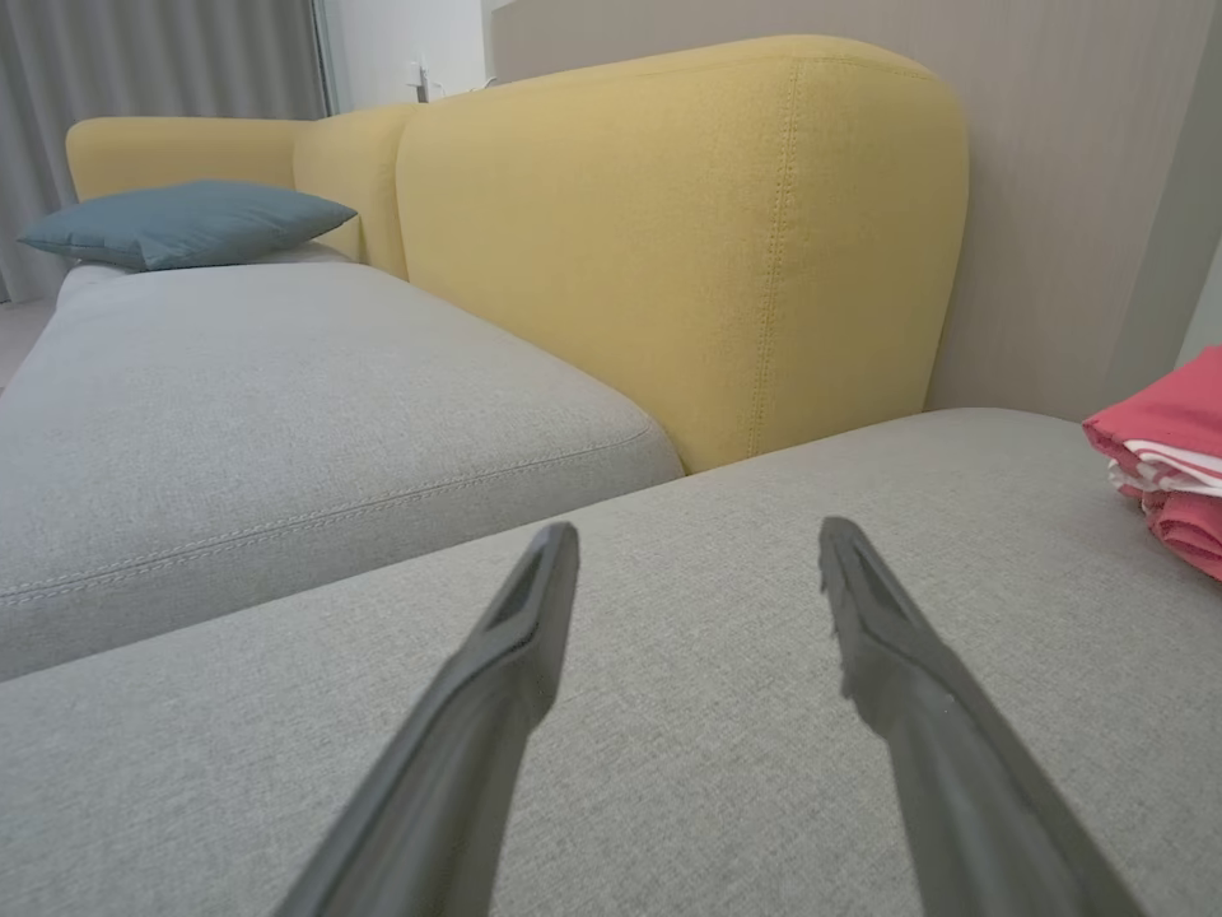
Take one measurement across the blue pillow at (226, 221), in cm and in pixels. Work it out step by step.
True span ≈ 68.1 cm
Opposite edges: (20, 237), (355, 212)
Apparent span = √((355 − 20)² + (237 − 212)²) = 336 px
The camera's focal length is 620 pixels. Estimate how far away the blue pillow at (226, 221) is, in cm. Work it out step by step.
Depth = focal length × true span ÷ apparent span = 620 × 68.1 ÷ 336 = 125.7 cm
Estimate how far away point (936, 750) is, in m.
0.067
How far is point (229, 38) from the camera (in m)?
2.587
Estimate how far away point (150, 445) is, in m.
0.444
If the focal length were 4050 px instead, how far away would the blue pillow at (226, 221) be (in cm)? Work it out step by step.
Depth = focal length × true span ÷ apparent span = 4050 × 68.1 ÷ 336 = 820.8 cm
